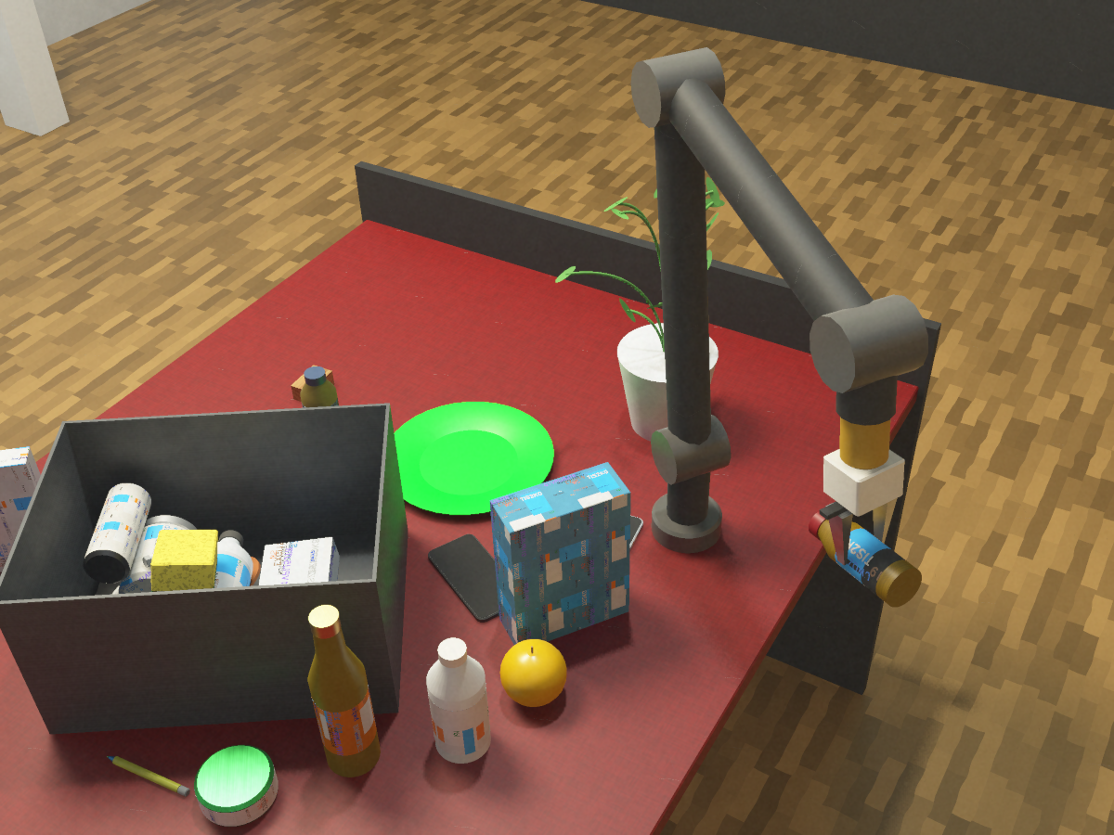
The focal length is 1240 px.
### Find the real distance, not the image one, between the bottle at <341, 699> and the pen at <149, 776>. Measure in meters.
0.26

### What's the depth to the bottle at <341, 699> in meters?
1.28

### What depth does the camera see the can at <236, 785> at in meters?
1.32

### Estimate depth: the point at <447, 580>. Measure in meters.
1.58

